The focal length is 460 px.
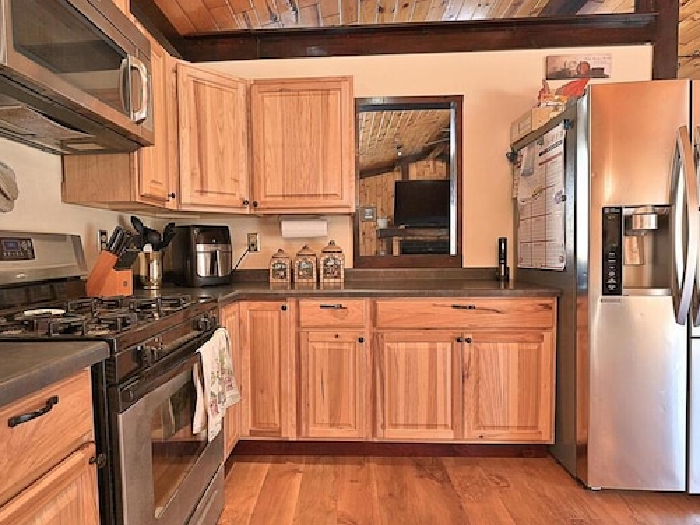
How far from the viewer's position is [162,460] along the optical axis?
4.31 ft

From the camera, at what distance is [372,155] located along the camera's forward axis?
3402mm

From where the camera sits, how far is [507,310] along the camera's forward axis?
2297 millimetres

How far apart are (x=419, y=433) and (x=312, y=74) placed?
2208mm

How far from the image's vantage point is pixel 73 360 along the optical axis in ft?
2.94

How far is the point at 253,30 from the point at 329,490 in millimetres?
2647

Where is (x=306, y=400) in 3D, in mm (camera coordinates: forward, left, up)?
(2338, 228, -712)

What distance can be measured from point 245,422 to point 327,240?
1193 mm

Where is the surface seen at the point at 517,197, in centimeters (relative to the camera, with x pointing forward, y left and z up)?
(278, -99, 39)

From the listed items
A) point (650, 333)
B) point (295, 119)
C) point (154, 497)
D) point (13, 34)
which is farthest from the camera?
point (295, 119)

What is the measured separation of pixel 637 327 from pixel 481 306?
649mm

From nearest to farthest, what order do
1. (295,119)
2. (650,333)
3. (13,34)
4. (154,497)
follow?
(13,34)
(154,497)
(650,333)
(295,119)

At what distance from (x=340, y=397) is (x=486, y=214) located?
4.77 ft

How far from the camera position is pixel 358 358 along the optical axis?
7.64 feet

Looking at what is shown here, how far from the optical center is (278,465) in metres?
2.28

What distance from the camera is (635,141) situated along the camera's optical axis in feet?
6.53

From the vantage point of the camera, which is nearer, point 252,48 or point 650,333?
point 650,333

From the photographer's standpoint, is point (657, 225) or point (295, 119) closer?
point (657, 225)

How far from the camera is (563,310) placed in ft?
7.35

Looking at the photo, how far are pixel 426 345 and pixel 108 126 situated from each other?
1.70 metres

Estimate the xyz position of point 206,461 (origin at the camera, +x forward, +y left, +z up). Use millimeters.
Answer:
(1651, 534, -737)

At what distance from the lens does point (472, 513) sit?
1.90m

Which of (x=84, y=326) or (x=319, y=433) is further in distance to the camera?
(x=319, y=433)
